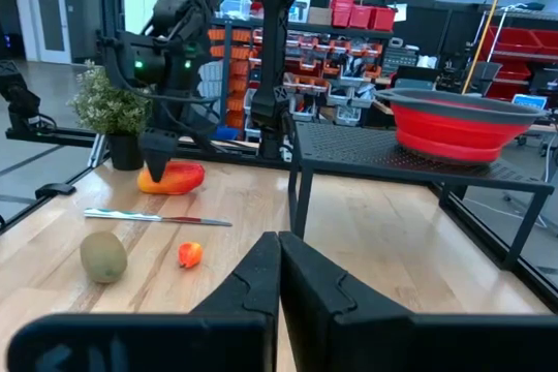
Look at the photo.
Checking: how far is the knife at (93, 212) from my camera right now? (Unit: m)
0.517 m.
Can you estimate how wide the brown-green kiwi at (102, 249) actually is? (Unit: m)
0.049 m.
